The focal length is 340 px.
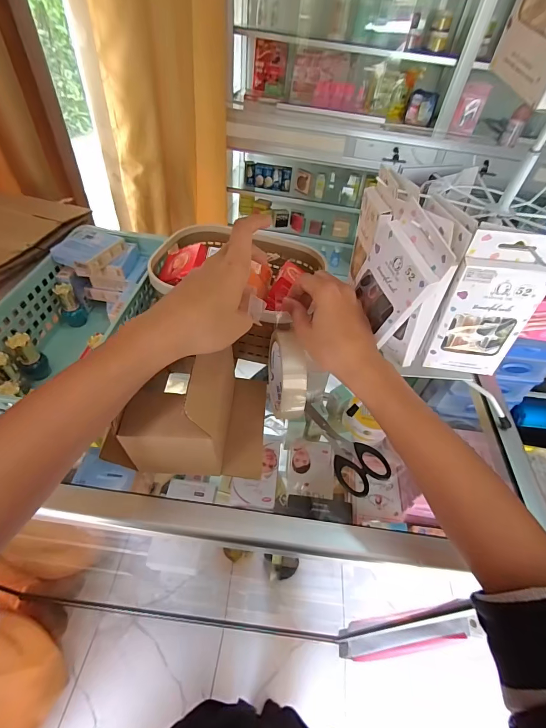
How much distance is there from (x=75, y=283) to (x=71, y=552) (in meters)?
0.984

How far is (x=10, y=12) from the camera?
1.686 feet

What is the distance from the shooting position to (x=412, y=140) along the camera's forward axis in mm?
1377

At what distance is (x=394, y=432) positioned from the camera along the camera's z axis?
285 mm

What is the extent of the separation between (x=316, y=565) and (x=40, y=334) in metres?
1.148

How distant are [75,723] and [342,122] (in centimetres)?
223.4

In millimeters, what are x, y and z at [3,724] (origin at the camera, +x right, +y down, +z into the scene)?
(-640, 858, 817)

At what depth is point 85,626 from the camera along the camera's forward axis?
3.506 ft

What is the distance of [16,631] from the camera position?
868mm

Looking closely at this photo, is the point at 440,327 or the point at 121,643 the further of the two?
the point at 121,643

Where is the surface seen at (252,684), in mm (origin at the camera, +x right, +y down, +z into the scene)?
(-62, 949, 1017)

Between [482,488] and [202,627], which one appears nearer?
[482,488]

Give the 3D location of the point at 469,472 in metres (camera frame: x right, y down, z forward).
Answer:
(0.149, 0.082, 0.260)

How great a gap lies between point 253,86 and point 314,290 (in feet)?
5.835

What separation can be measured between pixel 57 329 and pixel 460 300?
19.00 inches

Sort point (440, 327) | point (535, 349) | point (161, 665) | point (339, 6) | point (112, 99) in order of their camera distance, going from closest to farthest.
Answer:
point (440, 327)
point (535, 349)
point (112, 99)
point (161, 665)
point (339, 6)

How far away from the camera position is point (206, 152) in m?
1.265

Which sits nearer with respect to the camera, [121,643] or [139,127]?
[139,127]

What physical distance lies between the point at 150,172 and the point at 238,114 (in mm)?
794

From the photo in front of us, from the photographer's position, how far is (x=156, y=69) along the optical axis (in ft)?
2.867

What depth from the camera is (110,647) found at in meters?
1.047

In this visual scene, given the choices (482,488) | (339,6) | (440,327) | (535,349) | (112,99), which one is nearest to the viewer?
(482,488)

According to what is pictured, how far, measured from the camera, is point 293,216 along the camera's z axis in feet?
5.718
